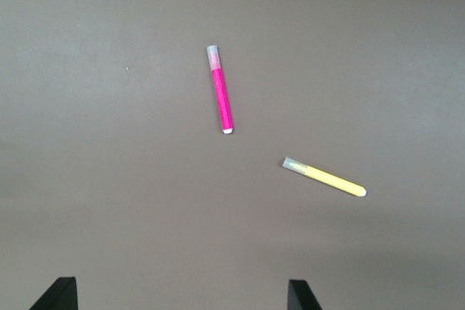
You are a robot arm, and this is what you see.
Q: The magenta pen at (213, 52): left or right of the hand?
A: Right for the magenta pen at (213, 52).
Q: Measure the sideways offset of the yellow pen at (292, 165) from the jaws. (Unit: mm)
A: 139mm to the right to line up with the yellow pen at (292, 165).
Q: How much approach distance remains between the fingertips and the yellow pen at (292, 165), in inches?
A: The yellow pen at (292, 165) is 15.2in ahead.
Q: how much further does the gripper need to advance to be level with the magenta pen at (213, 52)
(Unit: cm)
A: 39.8cm or so.
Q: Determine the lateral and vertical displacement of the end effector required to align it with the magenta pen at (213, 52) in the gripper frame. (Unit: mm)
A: To line the gripper up with the magenta pen at (213, 52) in its own frame, it should move 19mm to the right and 174mm up.
